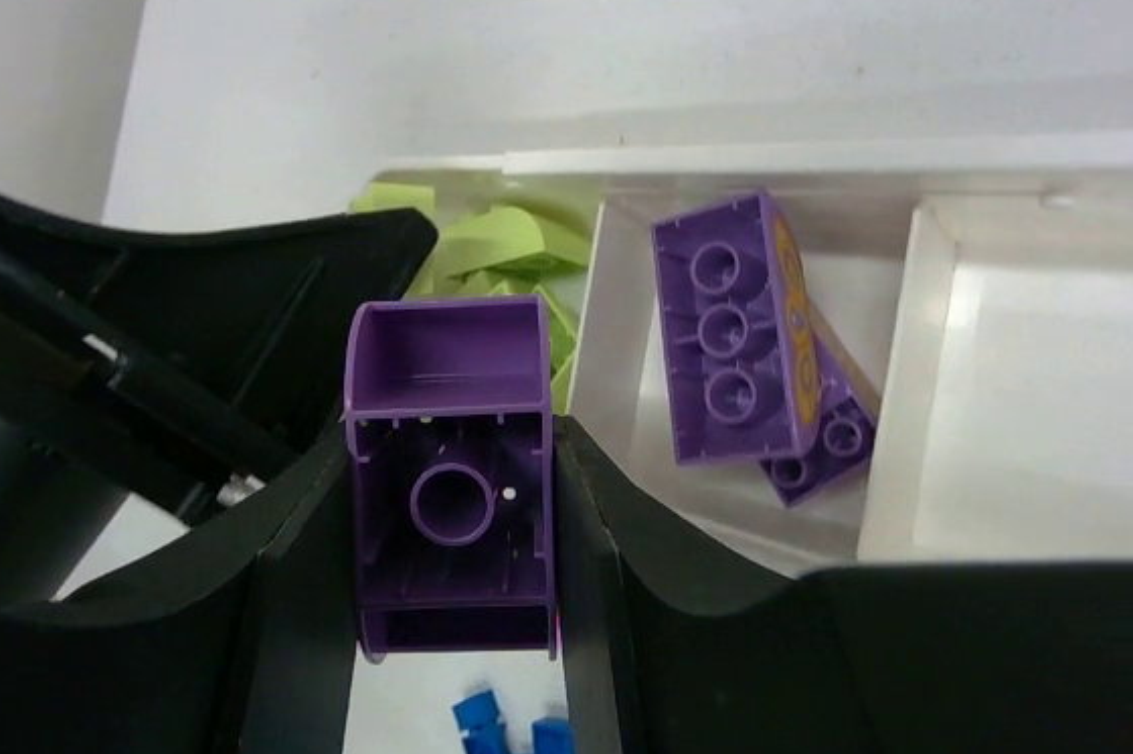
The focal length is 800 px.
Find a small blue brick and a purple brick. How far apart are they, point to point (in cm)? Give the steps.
Small blue brick: at (555, 748), depth: about 26.4 cm
Purple brick: at (731, 273), depth: about 20.3 cm
Difference in the image plane: about 15.9 cm
Depth difference = 26.4 - 20.3 = 6.1 cm
Distance = sqrt(difference in the image plane^2 + depth difference^2) = sqrt(15.9^2 + 6.1^2) = 17.0 cm
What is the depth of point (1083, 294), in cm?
18.5
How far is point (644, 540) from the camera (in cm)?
8.8
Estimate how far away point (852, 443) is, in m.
0.195
